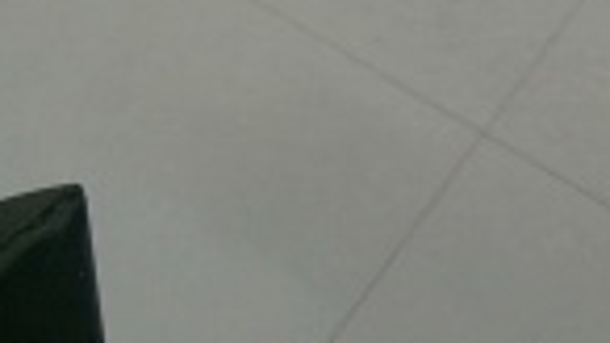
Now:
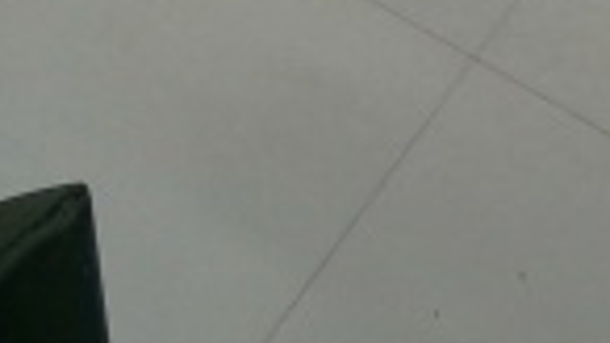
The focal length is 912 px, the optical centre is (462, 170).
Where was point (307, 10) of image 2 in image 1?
[317, 83]
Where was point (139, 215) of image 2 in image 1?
[149, 288]
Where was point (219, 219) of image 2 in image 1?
[227, 294]
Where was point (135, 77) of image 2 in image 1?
[147, 149]
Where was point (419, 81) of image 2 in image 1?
[429, 155]
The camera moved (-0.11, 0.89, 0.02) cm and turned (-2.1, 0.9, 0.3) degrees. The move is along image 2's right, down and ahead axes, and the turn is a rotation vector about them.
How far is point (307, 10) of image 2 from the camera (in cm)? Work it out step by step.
Match in image 1: (317, 83)
Lens distortion: small
Corrected for the turn = (317, 83) rotated by (2.1, -0.9, -0.3) degrees = (301, 50)
Shift in y = 50 - 10 = 40 px
Pixels from centre = 50 - 170 = -120 px
Depth = (focal length × move down - pixels from centre × move ahead) / shift = (912 × 0.89 - (-120) × 0.02) / 40 = (811.68 - (-2.4)) / 40 = 814.08 / 40 = 20.4 cm
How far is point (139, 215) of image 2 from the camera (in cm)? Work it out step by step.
Match in image 1: (149, 288)
Lens distortion: small
Corrected for the turn = (149, 288) rotated by (2.1, -0.9, -0.3) degrees = (135, 256)
Shift in y = 256 - 215 = 41 px
Pixels from centre = 256 - 170 = 86 px
Depth = (focal length × move down - pixels from centre × move ahead) / shift = (912 × 0.89 - 86 × 0.02) / 41 = (811.68 - 1.72) / 41 = 809.96 / 41 = 19.8 cm
